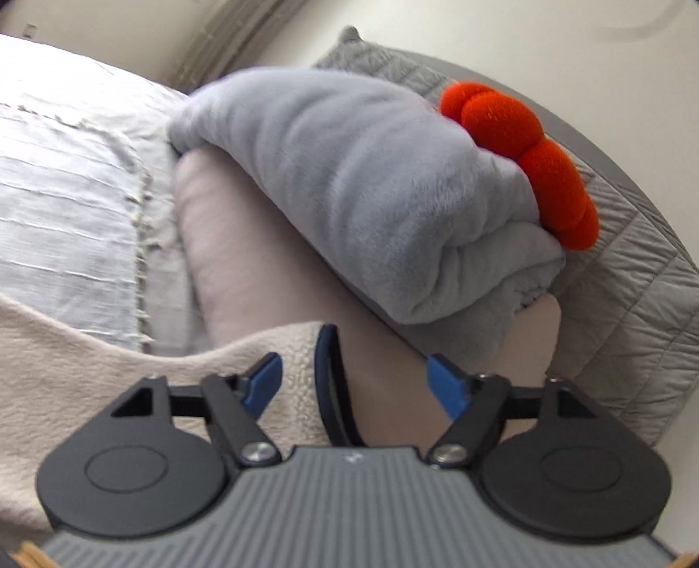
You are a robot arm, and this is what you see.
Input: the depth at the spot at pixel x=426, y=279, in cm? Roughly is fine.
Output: Its depth is about 18 cm.
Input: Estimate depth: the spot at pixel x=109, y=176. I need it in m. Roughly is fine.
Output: It's 0.37 m away.
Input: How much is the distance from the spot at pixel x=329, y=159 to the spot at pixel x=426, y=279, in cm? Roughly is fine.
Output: About 10 cm.
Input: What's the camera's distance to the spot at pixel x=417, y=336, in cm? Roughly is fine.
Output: Its depth is about 23 cm.
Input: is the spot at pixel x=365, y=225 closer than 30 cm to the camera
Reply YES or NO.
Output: YES
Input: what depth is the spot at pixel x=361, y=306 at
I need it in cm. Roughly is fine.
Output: About 24 cm from the camera.
